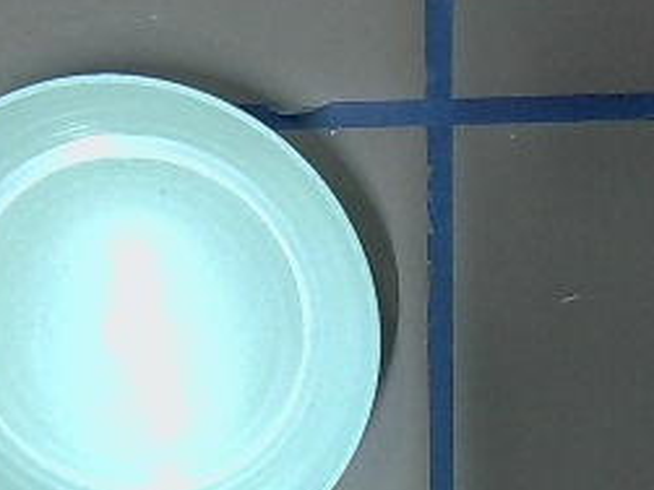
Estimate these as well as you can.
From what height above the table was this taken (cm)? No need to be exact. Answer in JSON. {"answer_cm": 47}
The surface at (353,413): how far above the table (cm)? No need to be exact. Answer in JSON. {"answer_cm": 2}
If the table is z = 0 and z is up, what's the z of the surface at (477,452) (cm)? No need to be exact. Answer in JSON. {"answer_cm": 0}
